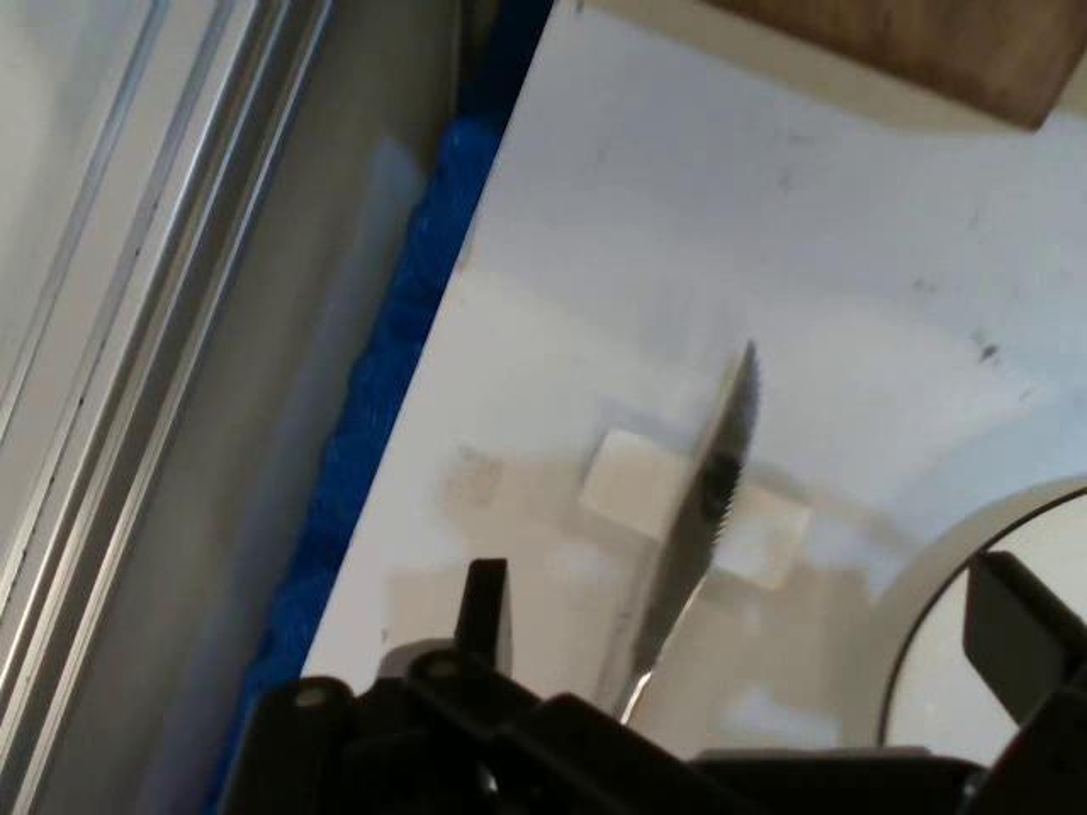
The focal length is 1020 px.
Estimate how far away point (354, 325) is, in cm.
75.2
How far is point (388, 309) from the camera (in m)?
0.64
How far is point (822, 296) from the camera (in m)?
0.35
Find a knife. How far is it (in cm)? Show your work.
Pixel: (697, 533)
Opposite edges: (672, 527), (718, 544)
Size in the image = √((718 − 672)² + (544 − 527)²) = 49 px
True size ≈ 1.7 cm
Distance = focal length × true size / size in the image = 1020 × 1.7 / 49 = 35.4 cm
